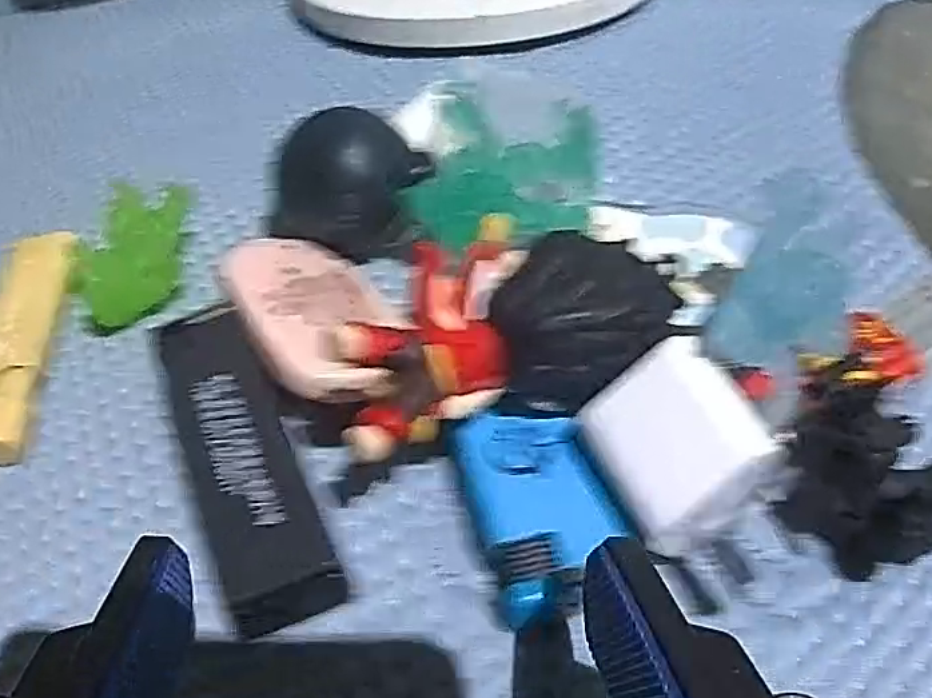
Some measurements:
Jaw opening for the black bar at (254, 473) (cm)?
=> 2.3 cm.
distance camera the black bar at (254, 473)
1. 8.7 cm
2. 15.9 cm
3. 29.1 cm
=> 2
